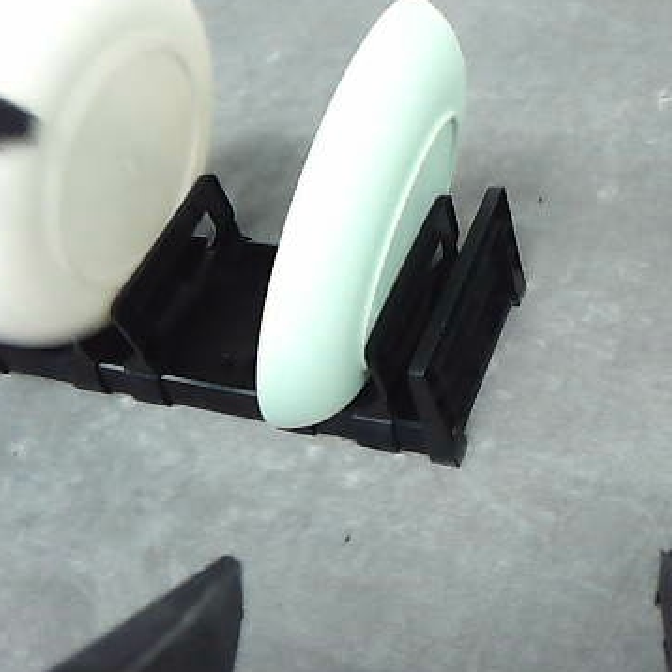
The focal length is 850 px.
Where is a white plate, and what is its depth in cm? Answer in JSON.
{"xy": [383, 151], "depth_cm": 30.7}
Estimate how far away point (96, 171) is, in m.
0.390
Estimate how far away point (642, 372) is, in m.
0.435
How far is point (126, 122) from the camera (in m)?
0.400
